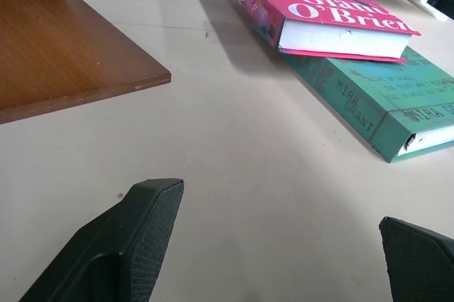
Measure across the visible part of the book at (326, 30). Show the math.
Actual span ~ 15.7 cm
Opposite edges: (259, 30), (416, 30)
Apparent span = 416 - 259 = 157 px
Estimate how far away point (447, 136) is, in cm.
27.5
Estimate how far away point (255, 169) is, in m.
0.20
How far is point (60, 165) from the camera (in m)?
0.18
